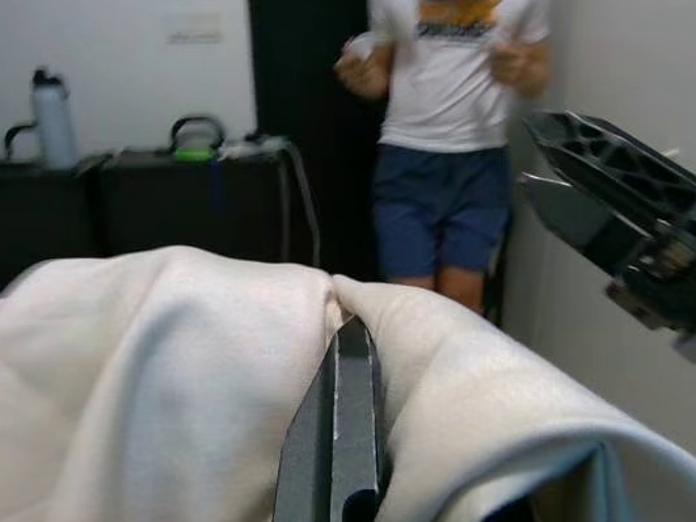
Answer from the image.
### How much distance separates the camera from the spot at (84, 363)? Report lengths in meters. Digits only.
0.117

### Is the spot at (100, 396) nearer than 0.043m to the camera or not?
no

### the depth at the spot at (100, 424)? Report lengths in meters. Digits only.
0.089

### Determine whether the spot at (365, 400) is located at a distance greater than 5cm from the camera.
yes

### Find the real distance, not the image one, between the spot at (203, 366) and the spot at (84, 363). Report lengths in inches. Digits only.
1.4

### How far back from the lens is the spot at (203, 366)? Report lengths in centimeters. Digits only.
10.0

